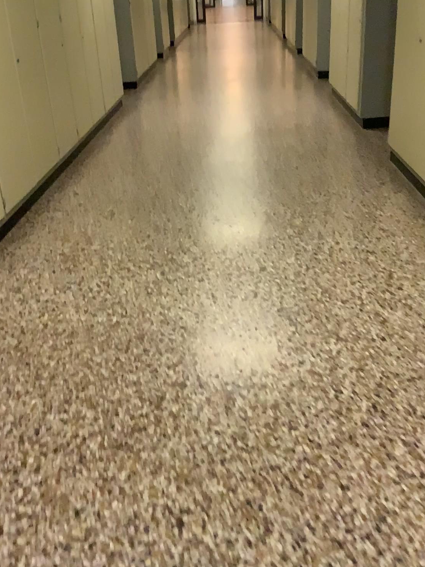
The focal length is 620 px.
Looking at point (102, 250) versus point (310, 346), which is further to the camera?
point (102, 250)

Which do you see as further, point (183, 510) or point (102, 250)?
point (102, 250)

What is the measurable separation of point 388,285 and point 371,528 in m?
1.44

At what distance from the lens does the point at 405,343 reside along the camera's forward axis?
246cm

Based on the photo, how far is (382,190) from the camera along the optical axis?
4.17m

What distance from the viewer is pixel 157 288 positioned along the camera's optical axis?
301cm

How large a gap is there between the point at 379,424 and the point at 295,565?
2.05 feet

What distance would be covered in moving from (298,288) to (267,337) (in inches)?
17.8

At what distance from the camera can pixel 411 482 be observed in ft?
5.95

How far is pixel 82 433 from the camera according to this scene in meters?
2.09

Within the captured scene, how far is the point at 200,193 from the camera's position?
427 cm

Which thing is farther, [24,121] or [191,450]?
[24,121]

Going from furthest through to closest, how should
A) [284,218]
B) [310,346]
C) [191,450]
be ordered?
[284,218]
[310,346]
[191,450]

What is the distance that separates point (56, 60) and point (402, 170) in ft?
9.12

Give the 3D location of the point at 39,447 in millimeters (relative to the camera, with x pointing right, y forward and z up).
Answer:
(-568, 2042, -536)

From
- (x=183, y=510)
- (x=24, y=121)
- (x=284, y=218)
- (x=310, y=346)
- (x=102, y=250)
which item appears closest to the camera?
(x=183, y=510)

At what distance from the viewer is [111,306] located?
2.88 m

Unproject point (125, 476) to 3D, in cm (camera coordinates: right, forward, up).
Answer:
(-26, 190, -59)

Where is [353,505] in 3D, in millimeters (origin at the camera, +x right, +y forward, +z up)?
(397, 1749, -621)

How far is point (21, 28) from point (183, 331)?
264cm

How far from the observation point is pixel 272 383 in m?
2.28

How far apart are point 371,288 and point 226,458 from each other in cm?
128

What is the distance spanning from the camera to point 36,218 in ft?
13.0
